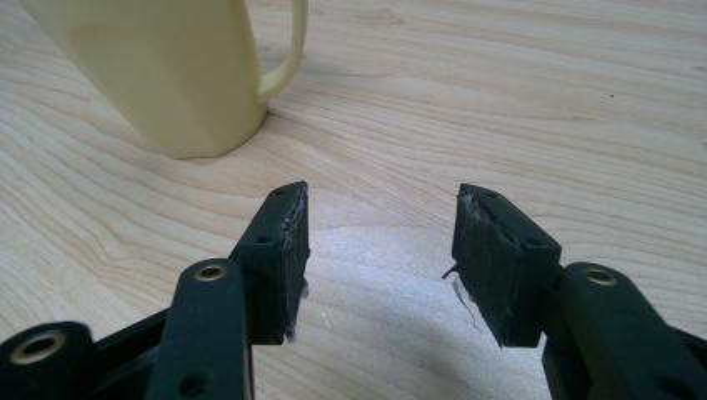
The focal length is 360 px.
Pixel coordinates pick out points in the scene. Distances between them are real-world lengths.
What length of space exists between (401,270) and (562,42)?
0.186 metres

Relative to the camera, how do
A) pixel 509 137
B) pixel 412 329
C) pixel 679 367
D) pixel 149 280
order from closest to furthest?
1. pixel 679 367
2. pixel 412 329
3. pixel 149 280
4. pixel 509 137

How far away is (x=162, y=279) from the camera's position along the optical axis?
15.5 centimetres

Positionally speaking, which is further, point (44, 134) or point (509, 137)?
point (44, 134)

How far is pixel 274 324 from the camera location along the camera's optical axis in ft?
0.254

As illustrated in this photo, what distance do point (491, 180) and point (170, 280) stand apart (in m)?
0.148

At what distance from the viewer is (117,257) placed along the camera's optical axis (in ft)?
0.541

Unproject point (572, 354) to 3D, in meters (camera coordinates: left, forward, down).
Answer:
(-0.041, 0.067, 0.029)

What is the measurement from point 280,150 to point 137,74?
0.073 metres

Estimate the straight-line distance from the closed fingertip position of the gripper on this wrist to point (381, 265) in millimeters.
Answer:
40

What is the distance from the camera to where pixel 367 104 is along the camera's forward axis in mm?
209

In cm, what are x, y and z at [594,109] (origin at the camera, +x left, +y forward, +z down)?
(-12.4, 18.5, -4.7)

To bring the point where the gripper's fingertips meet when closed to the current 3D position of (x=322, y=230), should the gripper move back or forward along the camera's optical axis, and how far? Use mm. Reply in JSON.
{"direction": "forward", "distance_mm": 48}

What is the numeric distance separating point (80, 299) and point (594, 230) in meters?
0.216

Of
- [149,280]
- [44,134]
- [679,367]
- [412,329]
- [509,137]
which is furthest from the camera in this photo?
[44,134]

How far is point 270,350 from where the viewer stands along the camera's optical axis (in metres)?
0.132

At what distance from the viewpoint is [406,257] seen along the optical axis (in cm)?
14.8

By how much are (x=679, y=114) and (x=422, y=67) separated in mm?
133

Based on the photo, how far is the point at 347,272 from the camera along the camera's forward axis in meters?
0.147

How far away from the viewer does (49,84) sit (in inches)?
10.52

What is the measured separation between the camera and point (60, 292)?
0.157m

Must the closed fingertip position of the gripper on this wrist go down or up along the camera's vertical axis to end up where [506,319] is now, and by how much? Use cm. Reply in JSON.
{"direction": "down", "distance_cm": 1.9}

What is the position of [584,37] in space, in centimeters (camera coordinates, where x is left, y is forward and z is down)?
(-14.5, 22.5, -10.2)

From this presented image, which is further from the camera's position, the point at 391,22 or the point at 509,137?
the point at 391,22

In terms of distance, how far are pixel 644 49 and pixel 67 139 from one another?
35.2 cm

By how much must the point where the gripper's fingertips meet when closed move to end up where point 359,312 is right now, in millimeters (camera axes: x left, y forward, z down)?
(6, 24, 36)

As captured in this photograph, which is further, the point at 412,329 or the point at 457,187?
the point at 457,187
